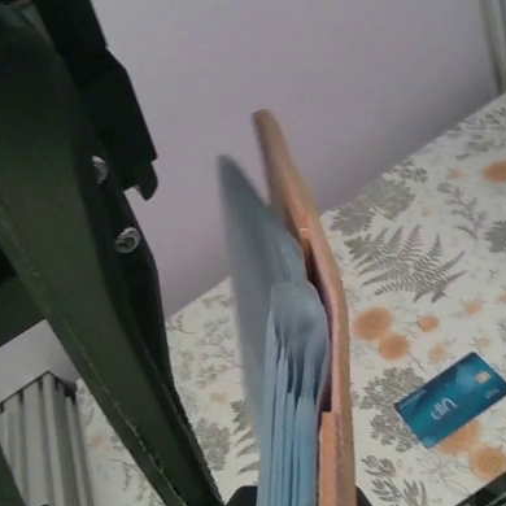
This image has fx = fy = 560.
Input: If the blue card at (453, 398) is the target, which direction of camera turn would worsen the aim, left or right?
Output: left
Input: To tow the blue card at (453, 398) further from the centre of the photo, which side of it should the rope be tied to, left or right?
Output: right
